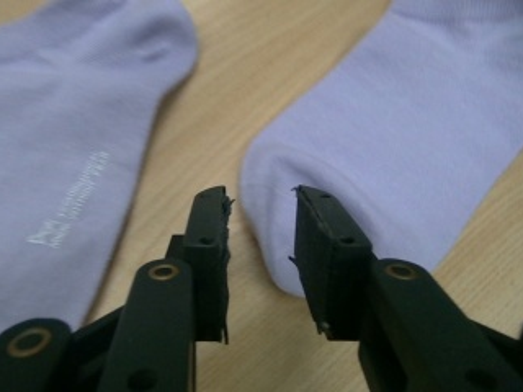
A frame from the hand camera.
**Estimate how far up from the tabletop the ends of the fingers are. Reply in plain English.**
The tool tip's height over the tabletop is 0.023 m.

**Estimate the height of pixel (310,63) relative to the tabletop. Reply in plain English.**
Pixel (310,63) is 0.000 m above the tabletop.

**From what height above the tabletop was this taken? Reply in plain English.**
The lens's height over the tabletop is 0.131 m.

